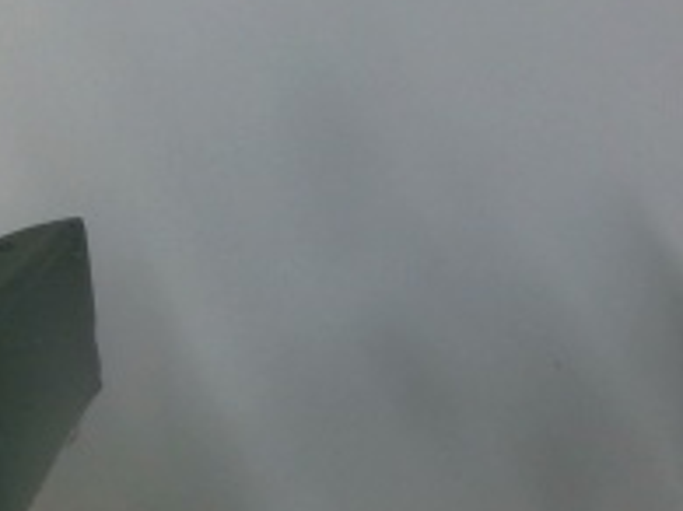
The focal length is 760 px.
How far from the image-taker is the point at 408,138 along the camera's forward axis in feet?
0.452

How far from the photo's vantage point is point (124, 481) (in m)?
0.144

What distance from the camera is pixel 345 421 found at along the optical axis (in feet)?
0.450

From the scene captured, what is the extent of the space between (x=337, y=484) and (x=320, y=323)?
28 mm

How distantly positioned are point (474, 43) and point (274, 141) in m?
0.041

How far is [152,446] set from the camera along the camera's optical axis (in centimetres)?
14.4

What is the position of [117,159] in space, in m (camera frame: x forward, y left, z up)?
(0.149, 0.044, 0.019)

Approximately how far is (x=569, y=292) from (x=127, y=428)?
0.276 feet

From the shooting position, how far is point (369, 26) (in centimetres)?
14.1

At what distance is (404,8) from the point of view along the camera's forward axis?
139mm

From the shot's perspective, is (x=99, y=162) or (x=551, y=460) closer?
(x=551, y=460)

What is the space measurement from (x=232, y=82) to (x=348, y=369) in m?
0.058

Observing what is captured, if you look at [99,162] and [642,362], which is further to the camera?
[99,162]

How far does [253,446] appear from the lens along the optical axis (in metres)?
0.140

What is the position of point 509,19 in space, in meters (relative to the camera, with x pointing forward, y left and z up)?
(0.135, -0.031, 0.043)

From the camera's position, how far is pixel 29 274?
8.3cm

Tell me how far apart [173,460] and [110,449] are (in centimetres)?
1.3

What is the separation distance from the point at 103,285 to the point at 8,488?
7.3 cm

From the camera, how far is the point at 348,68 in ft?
0.462

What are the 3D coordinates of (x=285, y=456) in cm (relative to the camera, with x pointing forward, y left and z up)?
(13.9, 1.0, -3.6)
